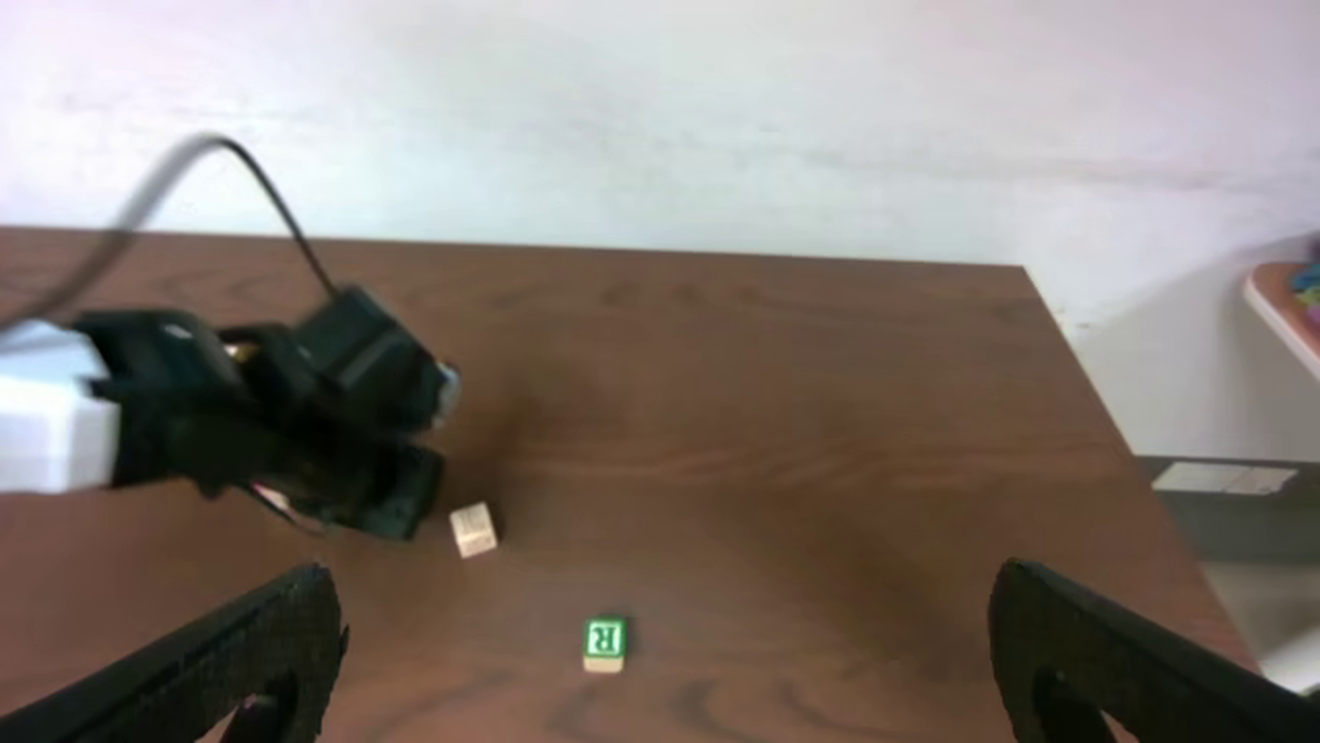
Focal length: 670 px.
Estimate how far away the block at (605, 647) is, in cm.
49.3
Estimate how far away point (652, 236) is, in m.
0.87
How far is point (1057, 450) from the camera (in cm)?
68.7
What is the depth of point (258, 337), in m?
0.37
